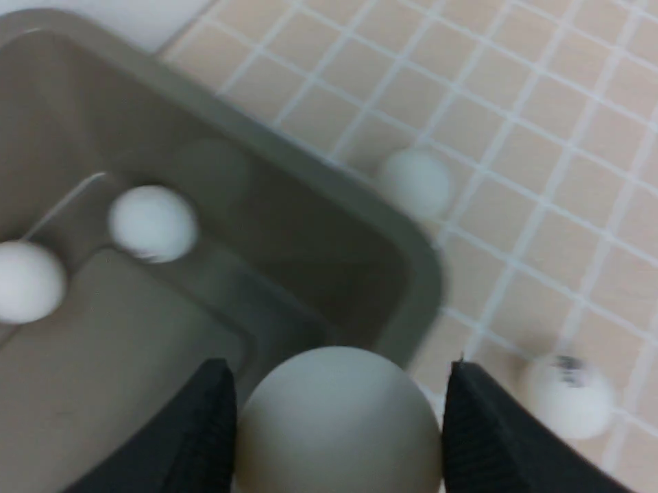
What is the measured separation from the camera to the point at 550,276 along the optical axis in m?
0.345

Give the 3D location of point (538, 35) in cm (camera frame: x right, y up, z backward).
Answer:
(14.4, 14.5, -43.0)

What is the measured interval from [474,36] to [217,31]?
0.173 metres

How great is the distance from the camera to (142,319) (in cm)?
31.1

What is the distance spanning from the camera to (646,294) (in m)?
0.345

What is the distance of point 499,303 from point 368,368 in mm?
242

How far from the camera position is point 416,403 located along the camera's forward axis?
10.7cm

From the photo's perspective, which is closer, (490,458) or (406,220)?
(490,458)

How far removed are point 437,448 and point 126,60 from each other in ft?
0.752

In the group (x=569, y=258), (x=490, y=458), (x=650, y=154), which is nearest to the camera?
(x=490, y=458)

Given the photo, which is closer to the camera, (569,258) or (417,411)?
(417,411)

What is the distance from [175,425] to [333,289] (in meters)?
0.207

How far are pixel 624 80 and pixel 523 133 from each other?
9.1cm

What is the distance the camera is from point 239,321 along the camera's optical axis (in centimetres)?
31.5

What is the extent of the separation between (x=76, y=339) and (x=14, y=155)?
0.310ft

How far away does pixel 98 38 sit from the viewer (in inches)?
10.85

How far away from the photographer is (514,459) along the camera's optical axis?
79 mm

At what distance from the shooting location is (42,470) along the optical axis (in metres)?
0.275

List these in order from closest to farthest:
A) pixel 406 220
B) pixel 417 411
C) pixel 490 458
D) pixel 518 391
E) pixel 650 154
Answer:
pixel 490 458, pixel 417 411, pixel 406 220, pixel 518 391, pixel 650 154

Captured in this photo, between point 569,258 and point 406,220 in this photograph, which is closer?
point 406,220

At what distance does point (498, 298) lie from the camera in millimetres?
336

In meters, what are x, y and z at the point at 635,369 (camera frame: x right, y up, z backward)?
(0.160, -0.064, -0.324)

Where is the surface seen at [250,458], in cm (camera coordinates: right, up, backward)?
(-1.3, -3.5, -10.2)
